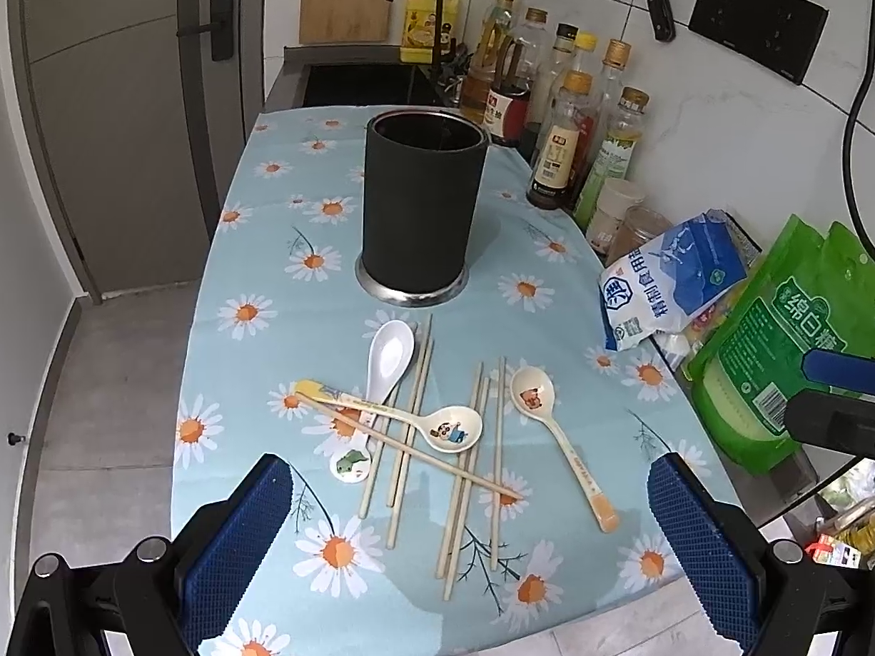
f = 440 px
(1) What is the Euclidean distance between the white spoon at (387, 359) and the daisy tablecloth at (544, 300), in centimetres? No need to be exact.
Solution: 19
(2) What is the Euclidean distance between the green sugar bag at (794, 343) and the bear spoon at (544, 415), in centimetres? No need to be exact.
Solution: 23
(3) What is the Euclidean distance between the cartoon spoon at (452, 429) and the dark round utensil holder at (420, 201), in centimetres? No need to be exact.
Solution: 19
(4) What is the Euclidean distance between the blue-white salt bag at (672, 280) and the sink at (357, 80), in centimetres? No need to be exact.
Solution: 106
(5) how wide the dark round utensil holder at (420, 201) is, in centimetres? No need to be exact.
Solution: 10
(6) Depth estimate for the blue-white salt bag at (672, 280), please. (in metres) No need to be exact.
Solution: 0.42
